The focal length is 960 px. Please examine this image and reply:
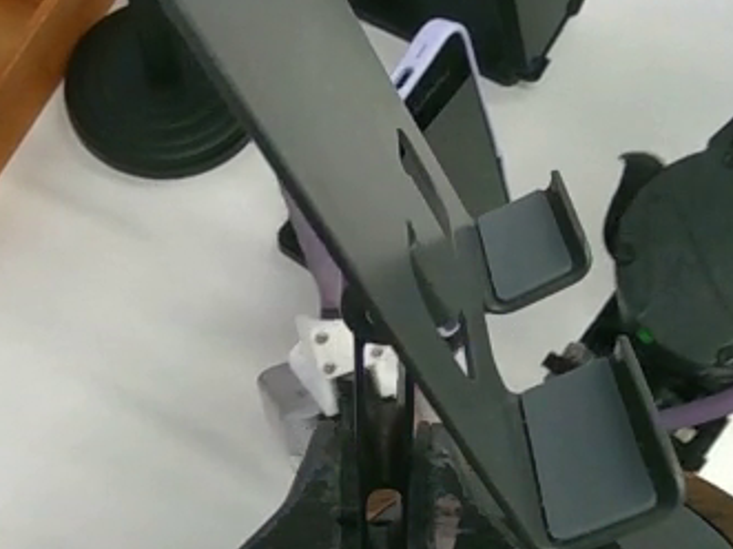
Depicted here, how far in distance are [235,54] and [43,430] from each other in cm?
43.6

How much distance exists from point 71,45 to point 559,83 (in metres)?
0.28

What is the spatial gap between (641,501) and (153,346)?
418mm

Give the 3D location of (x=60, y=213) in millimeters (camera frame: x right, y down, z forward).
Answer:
(-162, -32, 518)

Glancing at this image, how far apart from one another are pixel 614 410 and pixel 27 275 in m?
0.45

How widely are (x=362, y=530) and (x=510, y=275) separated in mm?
43

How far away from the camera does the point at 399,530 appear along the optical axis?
0.10m

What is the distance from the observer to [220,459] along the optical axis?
0.47 metres

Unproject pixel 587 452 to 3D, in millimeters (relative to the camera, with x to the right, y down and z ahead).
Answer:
(23, 19, 99)

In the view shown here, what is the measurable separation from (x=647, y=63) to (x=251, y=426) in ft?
1.04

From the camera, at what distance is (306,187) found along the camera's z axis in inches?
2.87

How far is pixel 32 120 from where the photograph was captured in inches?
21.12

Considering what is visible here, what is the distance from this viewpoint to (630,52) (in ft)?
1.88

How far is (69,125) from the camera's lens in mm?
540

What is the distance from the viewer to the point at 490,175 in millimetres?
432

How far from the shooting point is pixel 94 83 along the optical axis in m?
0.54

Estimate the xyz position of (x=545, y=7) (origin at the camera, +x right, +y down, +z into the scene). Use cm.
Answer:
(9.9, -14.6, 53.0)

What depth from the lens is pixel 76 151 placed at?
1.753 feet
